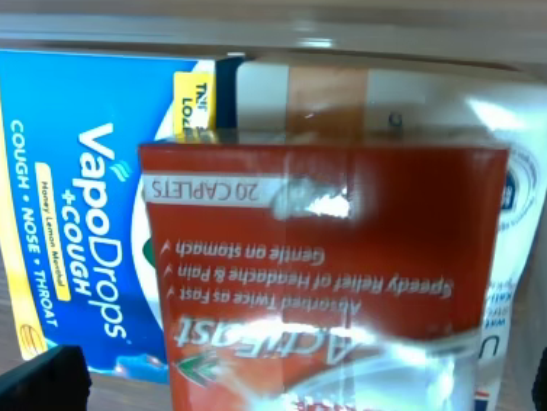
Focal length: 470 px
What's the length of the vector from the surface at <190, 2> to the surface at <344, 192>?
10.0 centimeters

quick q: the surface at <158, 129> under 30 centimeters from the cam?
yes

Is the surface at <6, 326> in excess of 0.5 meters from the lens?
no

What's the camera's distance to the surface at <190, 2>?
15.5 centimeters

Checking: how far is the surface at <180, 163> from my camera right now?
9.4 centimeters

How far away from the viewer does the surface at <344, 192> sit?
9.0 centimeters

